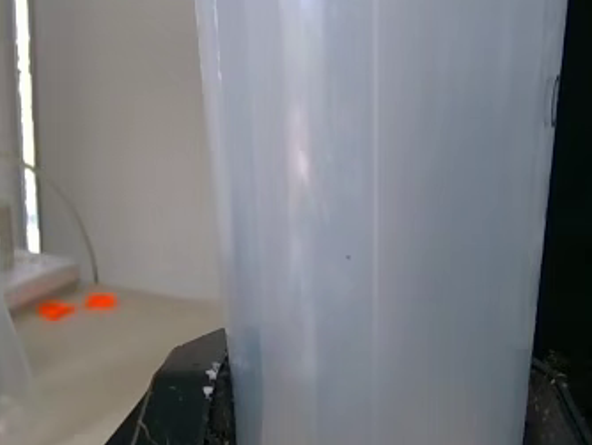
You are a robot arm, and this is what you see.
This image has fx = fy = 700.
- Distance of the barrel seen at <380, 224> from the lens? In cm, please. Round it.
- 7 centimetres, roughly.
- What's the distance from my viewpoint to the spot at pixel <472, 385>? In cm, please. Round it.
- Approximately 7 centimetres.
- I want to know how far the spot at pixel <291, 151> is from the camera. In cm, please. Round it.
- Maybe 7 centimetres.
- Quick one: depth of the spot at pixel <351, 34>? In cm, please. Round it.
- Close to 7 centimetres.
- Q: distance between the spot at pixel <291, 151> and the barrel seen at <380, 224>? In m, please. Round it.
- I get 0.01 metres.
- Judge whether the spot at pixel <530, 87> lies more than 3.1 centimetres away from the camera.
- Yes
